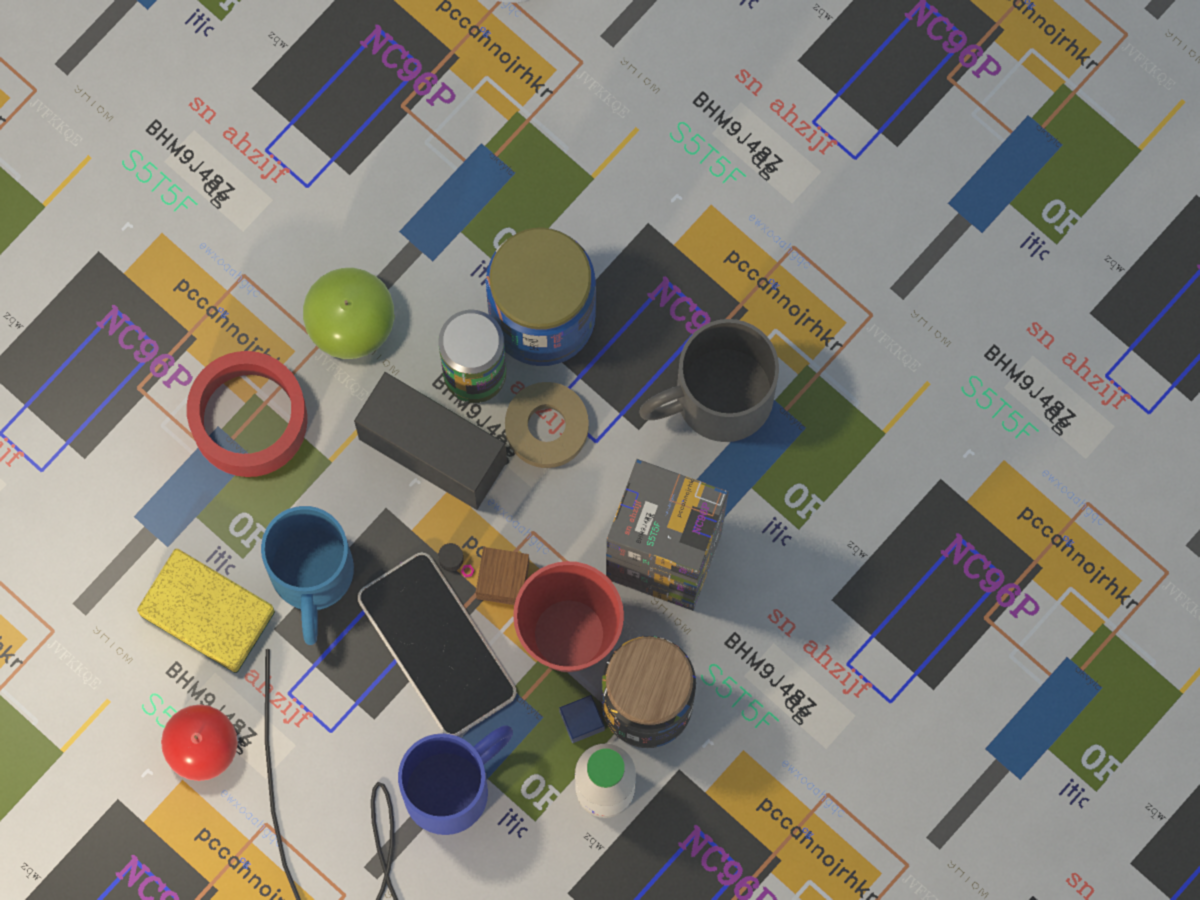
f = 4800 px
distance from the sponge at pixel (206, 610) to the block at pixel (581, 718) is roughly 1 foot
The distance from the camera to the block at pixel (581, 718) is 13 feet.
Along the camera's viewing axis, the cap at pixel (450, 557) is 13 feet out.
